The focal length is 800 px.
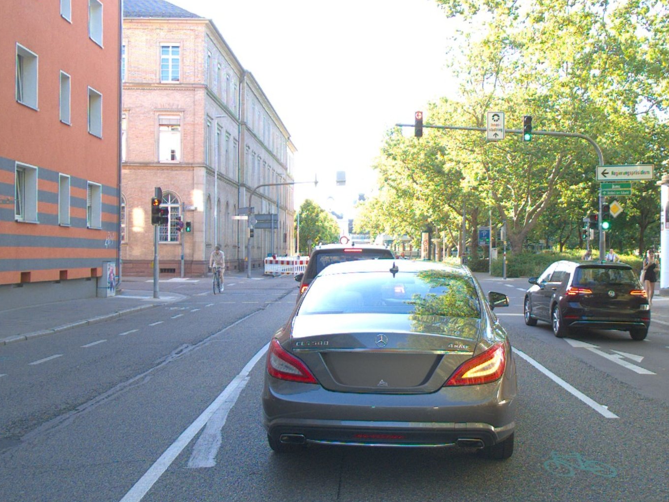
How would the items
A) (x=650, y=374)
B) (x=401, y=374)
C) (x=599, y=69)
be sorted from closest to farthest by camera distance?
(x=401, y=374) → (x=650, y=374) → (x=599, y=69)

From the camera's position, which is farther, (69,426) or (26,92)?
(26,92)

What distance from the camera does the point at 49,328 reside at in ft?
53.9

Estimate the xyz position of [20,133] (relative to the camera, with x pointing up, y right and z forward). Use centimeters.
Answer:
(274, -761, 1986)

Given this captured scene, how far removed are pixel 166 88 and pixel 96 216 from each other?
20.3 meters

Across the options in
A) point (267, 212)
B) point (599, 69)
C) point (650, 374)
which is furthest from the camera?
point (267, 212)

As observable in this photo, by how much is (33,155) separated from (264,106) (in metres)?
48.6

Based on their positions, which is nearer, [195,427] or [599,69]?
[195,427]

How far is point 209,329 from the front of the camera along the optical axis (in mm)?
16277

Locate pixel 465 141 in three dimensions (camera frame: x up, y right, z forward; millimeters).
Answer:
(6588, 8315, 50095)

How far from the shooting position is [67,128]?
22973 millimetres

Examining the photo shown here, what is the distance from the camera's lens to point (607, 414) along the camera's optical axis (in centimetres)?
747

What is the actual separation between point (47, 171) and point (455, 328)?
1853 cm

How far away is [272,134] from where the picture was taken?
73482 millimetres

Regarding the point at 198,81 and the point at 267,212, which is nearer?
the point at 198,81

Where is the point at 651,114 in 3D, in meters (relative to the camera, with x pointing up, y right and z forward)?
(9.33, 22.69, 55.80)

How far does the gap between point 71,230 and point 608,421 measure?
18913mm

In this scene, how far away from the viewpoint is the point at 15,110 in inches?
768

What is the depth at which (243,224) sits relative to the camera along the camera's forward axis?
57.0 meters

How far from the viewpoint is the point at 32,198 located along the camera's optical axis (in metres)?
20.9

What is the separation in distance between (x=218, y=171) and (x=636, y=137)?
25.1 m

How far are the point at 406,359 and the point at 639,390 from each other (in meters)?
4.98

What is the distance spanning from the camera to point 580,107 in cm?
4417
